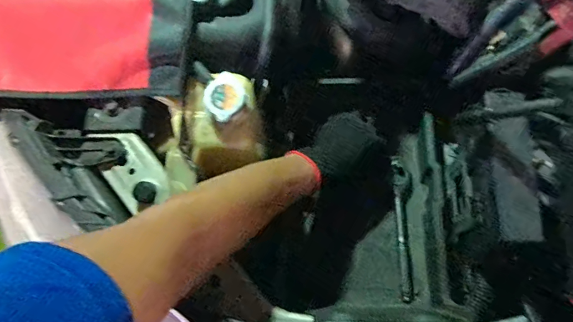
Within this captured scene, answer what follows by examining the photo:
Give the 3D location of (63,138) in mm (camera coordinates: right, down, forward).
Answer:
(-255, -25, 468)

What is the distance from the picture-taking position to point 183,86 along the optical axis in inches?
18.02

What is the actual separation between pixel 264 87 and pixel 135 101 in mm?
178

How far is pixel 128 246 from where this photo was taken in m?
0.282

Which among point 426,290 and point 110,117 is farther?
point 426,290

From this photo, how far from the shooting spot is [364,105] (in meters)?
0.644

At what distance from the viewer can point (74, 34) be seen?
0.478 meters

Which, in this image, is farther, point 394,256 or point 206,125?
point 394,256

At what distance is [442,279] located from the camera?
19.25 inches

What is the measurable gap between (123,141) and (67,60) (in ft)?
0.416

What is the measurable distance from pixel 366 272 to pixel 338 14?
37.0 cm

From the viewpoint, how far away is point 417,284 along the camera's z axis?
0.533 m

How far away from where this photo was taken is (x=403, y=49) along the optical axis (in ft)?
1.973

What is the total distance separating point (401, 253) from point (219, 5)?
400mm

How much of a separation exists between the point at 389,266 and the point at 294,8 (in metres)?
0.425

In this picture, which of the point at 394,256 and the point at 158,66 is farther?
the point at 394,256

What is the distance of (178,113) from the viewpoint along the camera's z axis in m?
0.458

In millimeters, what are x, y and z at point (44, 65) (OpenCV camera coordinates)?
(-292, -115, 494)

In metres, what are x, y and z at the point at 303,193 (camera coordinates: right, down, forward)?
(0.019, 0.038, 0.471)

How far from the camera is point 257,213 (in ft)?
1.283

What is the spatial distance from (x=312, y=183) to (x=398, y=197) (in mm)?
154
